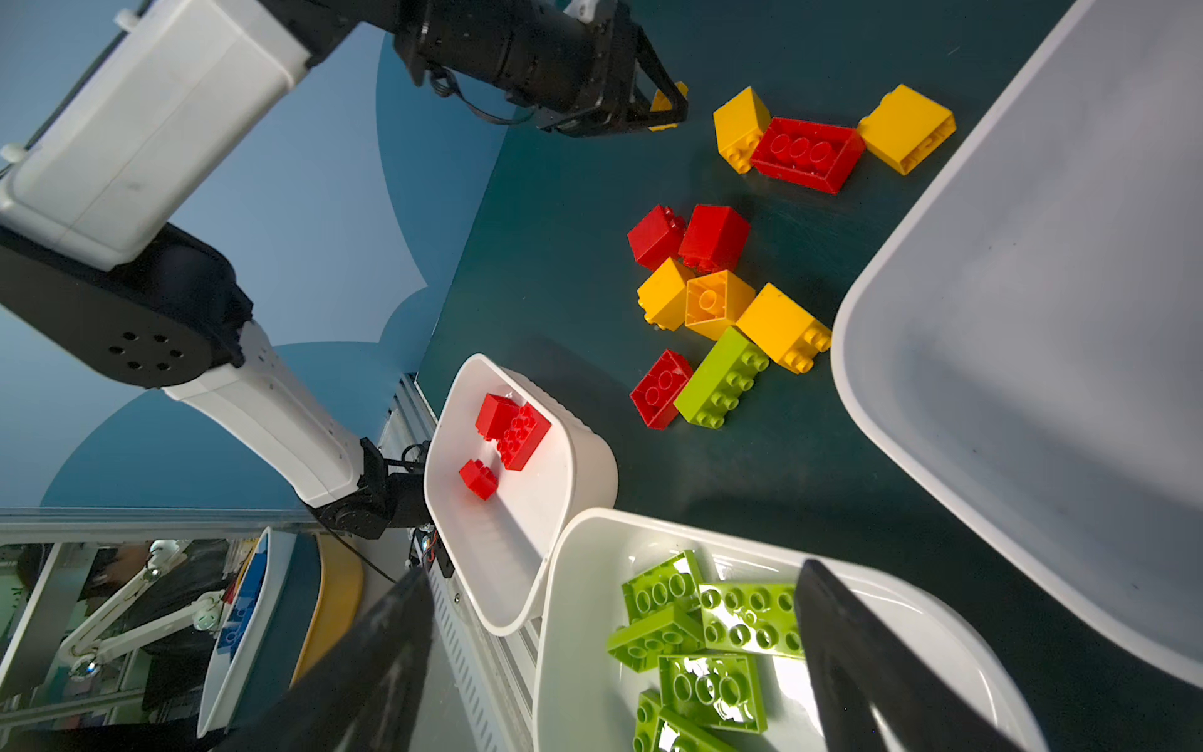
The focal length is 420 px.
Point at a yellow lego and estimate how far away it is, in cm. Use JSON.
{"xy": [908, 126], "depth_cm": 23.9}
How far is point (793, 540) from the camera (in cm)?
24.6
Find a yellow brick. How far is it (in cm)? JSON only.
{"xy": [661, 293], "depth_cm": 32.7}
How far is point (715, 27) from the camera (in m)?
0.40
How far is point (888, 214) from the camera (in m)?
0.25
